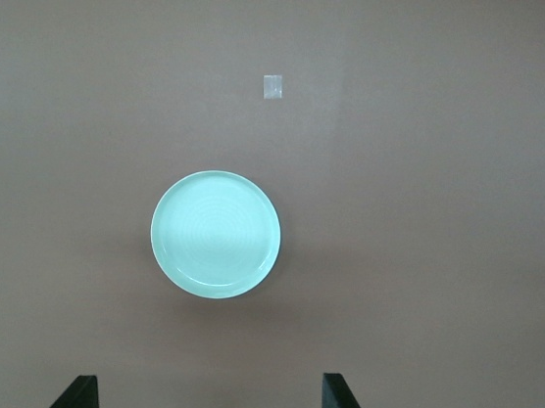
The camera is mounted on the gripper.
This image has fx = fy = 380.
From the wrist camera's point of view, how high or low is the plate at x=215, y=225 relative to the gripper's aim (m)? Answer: up by 0.048
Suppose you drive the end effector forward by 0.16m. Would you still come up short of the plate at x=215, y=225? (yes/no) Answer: yes
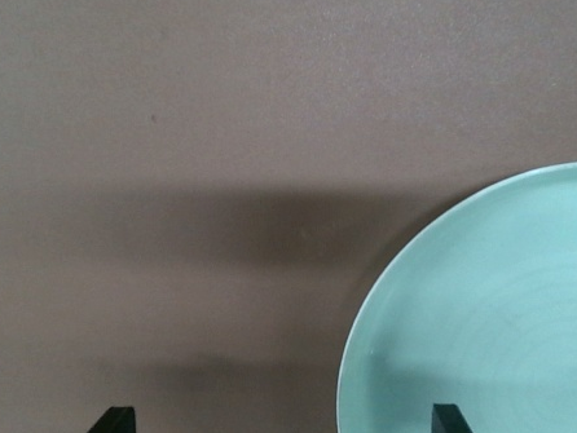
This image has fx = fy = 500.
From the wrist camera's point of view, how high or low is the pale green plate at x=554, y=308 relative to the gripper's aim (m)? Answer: up by 0.029
